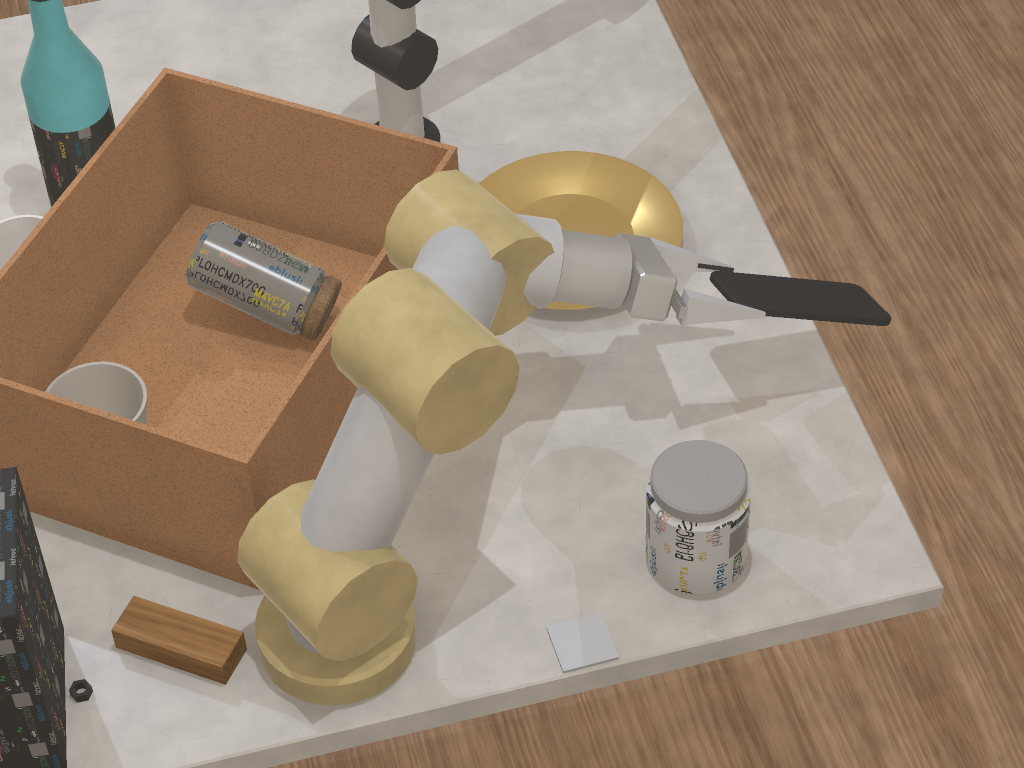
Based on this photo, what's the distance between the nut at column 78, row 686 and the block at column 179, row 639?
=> 0.3 ft
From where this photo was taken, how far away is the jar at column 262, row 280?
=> 7.0 ft
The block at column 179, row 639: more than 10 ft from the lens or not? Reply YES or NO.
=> NO
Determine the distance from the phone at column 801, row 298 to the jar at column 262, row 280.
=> 1.6 ft
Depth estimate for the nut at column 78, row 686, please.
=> 6.3 ft
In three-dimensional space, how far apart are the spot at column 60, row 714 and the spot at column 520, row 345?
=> 1.8 ft
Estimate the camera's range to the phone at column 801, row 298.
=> 6.8 ft
